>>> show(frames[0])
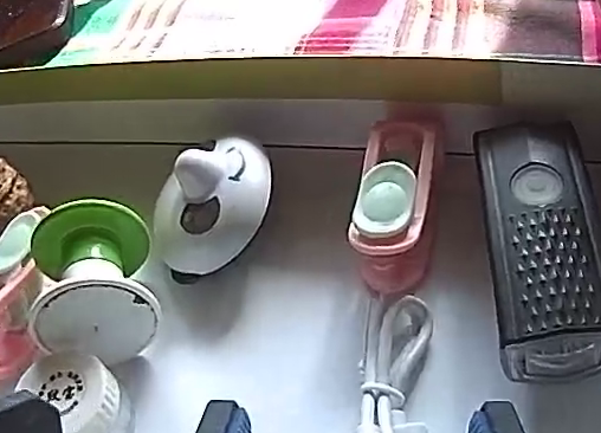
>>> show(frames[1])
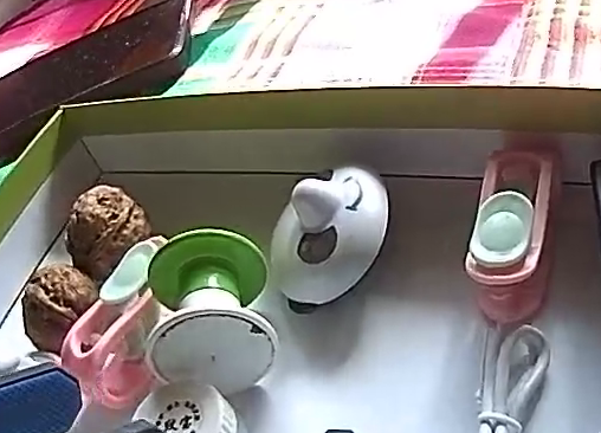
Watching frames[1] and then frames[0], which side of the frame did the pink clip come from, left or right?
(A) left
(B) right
B
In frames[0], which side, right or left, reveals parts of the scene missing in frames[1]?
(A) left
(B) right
B
